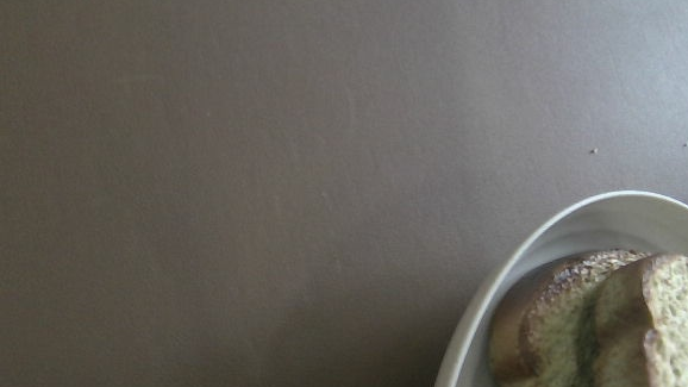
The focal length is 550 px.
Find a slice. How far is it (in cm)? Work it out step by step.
Location: (543, 335)
Opposite edges: (491, 348), (592, 376)
Span in pixels = √((592 - 491)² + (376 - 348)²) = 105 px
Physical span ≈ 3.0 cm
Depth = focal length · physical span / span in pixels = 550 · 3.0 / 105 = 15.7 cm
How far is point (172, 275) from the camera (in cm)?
17.2
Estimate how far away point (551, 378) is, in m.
0.157
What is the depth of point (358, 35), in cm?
21.2
